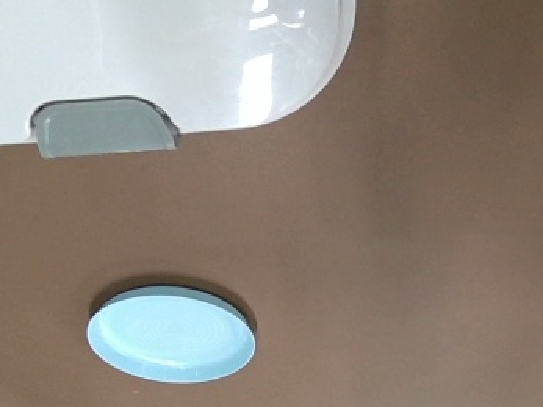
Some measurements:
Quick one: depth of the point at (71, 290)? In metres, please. 0.664 metres or so.
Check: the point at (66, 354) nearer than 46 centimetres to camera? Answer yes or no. No.
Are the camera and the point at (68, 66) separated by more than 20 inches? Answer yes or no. No.
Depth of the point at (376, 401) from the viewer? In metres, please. It's roughly 0.847 metres from the lens.
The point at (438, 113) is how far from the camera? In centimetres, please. Estimated at 48.1 centimetres.
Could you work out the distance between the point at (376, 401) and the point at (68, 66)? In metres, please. Straight line: 0.705 metres.
